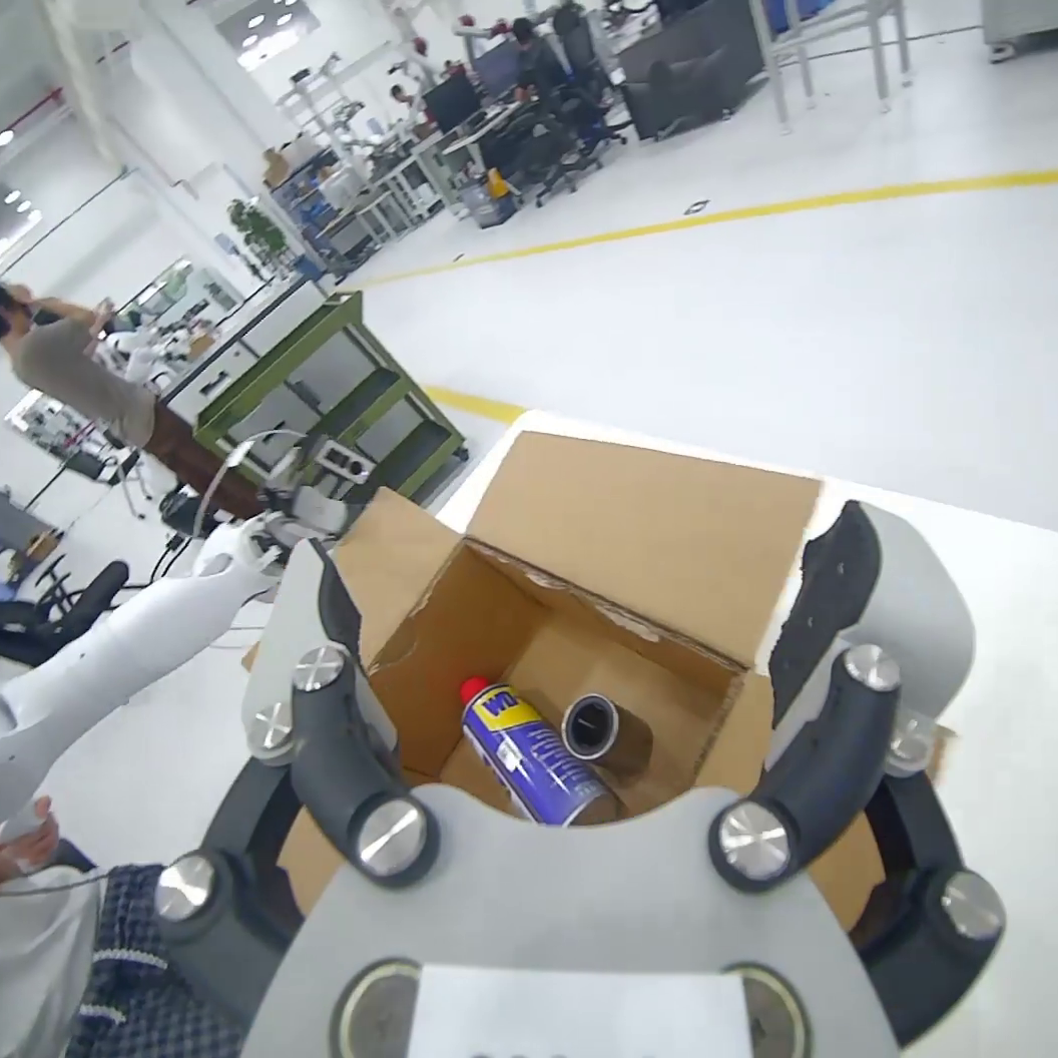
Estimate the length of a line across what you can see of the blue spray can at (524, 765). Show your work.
Real size ≈ 5.9 cm
Edges: (504, 786), (557, 733)
Apparent size = √((557 − 504)² + (786 − 733)²) = 75 px
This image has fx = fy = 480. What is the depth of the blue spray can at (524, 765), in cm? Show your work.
Distance from the camera = focal length × real size ÷ apparent size = 480 × 5.9 ÷ 75 = 37.8 cm
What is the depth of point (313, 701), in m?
0.076
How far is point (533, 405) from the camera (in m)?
2.150
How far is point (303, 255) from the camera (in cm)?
490.7
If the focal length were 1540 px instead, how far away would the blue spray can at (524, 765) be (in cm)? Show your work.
Distance from the camera = focal length × real size ÷ apparent size = 1540 × 5.9 ÷ 75 = 121.1 cm
